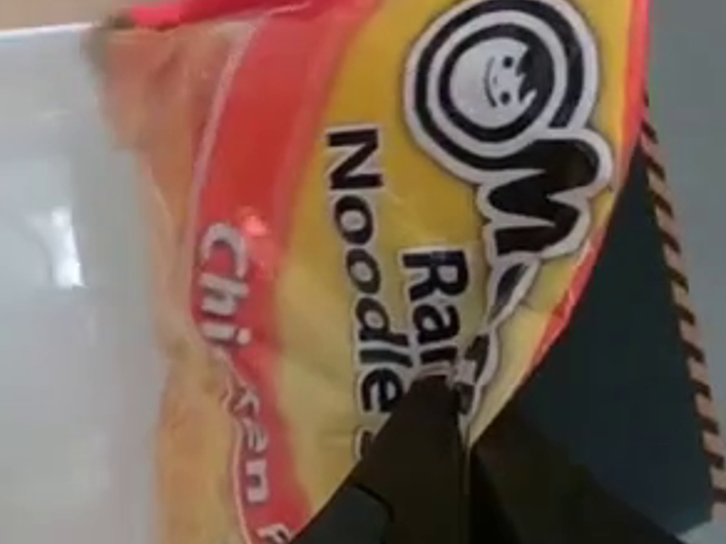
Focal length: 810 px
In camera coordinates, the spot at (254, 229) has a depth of 113 mm.
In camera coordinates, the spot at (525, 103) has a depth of 90 mm.
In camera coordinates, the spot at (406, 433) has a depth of 86 mm.
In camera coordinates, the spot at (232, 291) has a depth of 117 mm.
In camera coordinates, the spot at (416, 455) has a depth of 80 mm.
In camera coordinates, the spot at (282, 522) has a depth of 117 mm.
